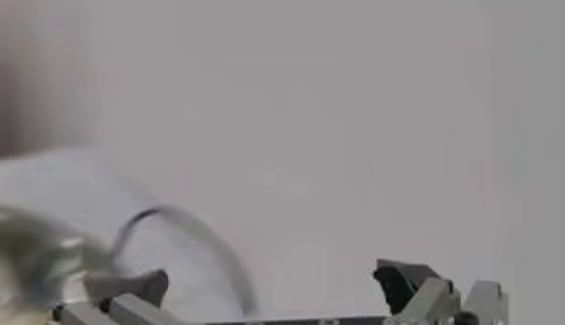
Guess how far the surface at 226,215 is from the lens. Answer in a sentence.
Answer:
The distance between the lens and the surface at 226,215 is 62.7 centimetres.
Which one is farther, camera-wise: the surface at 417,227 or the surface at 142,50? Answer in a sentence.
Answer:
Checking the surface at 417,227 against the surface at 142,50, the farther from the camera turns out to be the surface at 142,50.
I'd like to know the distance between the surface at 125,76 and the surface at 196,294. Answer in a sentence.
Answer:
The estimated distance from the surface at 196,294 to the surface at 125,76 is 32.1 centimetres.
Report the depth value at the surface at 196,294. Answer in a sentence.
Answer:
The surface at 196,294 sits 66.8 centimetres from the camera.
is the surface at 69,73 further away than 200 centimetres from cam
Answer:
no
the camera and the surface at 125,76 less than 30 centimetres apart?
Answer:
no
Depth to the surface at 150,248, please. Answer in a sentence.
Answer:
Along the camera's viewing axis, the surface at 150,248 is 71.6 centimetres out.
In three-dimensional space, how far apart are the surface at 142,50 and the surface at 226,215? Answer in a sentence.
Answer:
The distance of the surface at 142,50 from the surface at 226,215 is about 25.1 centimetres.
